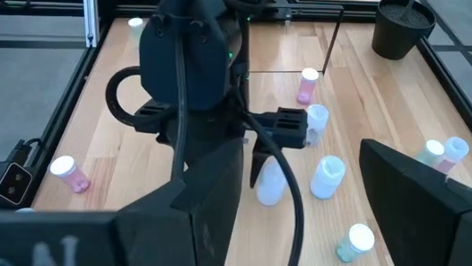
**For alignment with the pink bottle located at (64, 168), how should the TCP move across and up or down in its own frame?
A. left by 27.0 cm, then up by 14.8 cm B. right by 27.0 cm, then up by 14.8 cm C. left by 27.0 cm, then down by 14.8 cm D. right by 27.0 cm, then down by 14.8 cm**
C

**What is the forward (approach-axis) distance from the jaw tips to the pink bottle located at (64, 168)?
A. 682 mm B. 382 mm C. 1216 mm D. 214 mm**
D

